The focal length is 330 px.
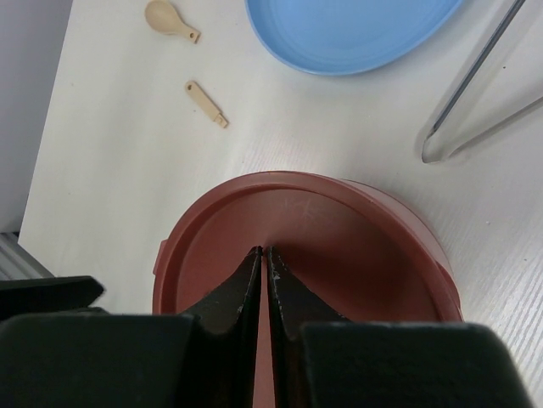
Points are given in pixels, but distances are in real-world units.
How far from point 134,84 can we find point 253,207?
0.34 meters

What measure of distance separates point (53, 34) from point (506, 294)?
2.166ft

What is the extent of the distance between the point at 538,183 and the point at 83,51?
53.7cm

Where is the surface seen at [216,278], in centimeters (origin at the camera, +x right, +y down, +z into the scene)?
(-2.7, 3.5, 16.5)

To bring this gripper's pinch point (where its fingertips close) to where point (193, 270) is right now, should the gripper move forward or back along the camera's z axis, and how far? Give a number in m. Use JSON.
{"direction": "forward", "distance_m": 0.021}

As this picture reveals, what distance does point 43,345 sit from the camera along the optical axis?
0.03 meters

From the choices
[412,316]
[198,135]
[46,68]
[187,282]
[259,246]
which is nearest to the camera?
[412,316]

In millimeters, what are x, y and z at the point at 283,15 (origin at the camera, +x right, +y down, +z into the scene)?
(12, -180, 311)

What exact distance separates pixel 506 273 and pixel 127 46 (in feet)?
1.53

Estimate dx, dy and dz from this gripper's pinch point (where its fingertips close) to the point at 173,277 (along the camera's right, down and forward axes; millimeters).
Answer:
(-47, 17, 24)

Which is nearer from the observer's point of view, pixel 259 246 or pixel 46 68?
pixel 259 246

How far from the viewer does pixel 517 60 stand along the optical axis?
0.776ft

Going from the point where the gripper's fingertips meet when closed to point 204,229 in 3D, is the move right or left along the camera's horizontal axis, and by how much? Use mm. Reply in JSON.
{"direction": "left", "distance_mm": 30}

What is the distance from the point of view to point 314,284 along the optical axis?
14.1 cm

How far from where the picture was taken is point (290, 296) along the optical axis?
0.300ft

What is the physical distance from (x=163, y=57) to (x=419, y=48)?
0.917ft

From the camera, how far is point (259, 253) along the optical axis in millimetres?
136

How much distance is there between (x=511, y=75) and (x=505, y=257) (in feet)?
0.43

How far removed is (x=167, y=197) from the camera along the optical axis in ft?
1.27

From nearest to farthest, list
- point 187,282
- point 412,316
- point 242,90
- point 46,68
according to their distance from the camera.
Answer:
point 412,316
point 187,282
point 242,90
point 46,68

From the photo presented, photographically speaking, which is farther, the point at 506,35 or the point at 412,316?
the point at 506,35

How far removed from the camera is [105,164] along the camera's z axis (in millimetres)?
436

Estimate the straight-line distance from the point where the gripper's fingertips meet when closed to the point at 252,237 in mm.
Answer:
9

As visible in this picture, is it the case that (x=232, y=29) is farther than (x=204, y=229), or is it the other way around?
(x=232, y=29)

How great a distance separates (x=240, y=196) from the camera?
0.15 m

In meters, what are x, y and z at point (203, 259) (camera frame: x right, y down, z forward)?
(-0.034, 0.026, 0.167)

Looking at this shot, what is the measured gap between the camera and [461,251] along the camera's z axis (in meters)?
0.25
